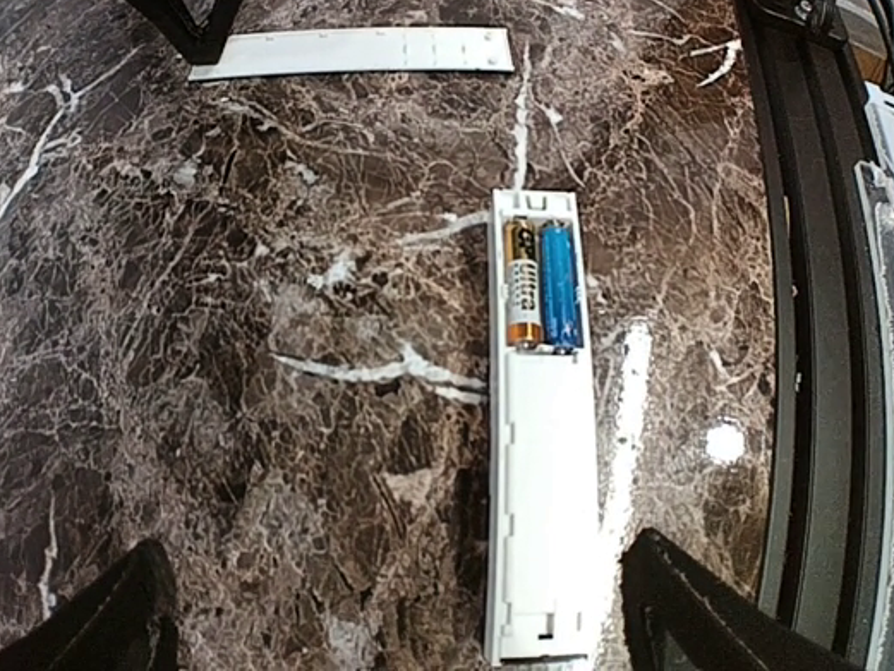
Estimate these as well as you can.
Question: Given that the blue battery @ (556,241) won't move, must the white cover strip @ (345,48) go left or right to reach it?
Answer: right

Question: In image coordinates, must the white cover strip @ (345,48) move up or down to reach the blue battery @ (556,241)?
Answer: down

